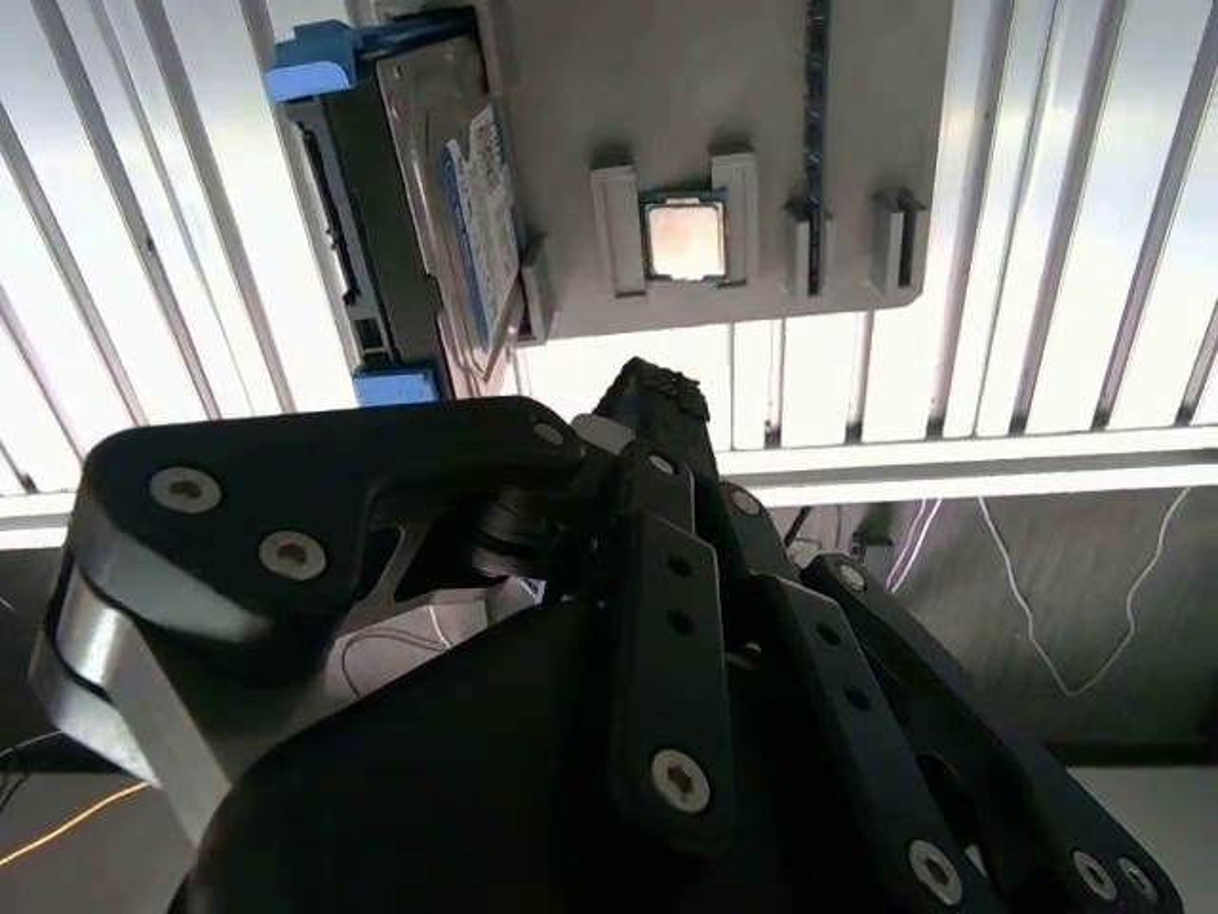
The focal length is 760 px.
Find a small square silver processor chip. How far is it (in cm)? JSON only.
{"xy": [687, 246], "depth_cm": 31.0}
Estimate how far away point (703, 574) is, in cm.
9.5
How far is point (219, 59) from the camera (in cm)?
29.4
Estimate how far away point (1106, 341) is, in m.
0.345
